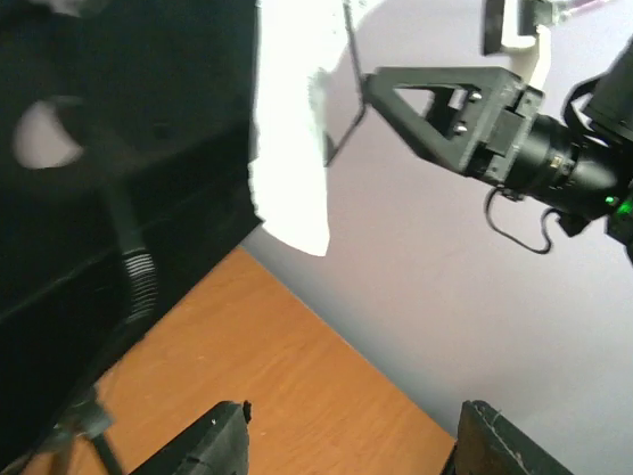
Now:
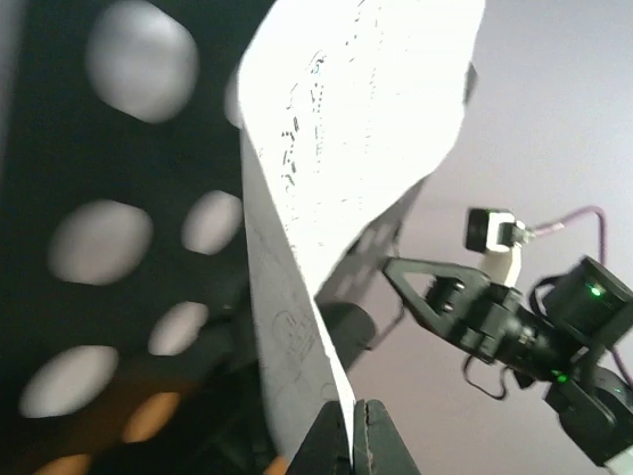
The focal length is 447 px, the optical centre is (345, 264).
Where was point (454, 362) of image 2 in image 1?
[417, 208]
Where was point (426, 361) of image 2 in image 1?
[386, 207]
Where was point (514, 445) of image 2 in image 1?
[472, 294]
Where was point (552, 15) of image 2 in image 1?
out of view
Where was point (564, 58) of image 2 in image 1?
out of view
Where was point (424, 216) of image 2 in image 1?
[392, 31]
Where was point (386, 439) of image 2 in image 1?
on the gripper
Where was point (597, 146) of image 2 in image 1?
out of view
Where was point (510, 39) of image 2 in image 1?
out of view
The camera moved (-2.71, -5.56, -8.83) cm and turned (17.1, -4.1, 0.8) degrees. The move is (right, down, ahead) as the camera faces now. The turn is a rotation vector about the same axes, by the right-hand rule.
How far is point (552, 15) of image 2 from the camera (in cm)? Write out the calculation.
In image 1: out of view, so can't triangulate
Estimated depth ≈ 70.2 cm
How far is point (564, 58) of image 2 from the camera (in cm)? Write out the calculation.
In image 1: out of view, so can't triangulate
Estimated depth ≈ 69.4 cm
